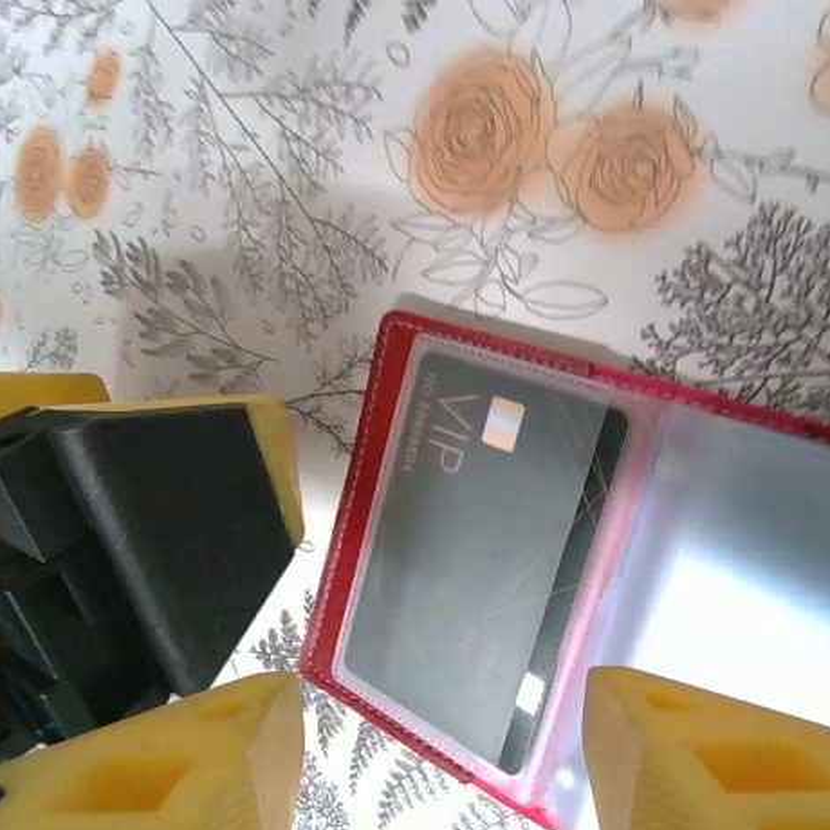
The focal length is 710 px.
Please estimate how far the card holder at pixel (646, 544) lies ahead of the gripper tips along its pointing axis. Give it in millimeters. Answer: approx. 55 millimeters
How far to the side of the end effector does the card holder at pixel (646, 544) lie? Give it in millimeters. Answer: 44 millimeters right
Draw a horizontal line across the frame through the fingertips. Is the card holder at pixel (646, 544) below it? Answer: no
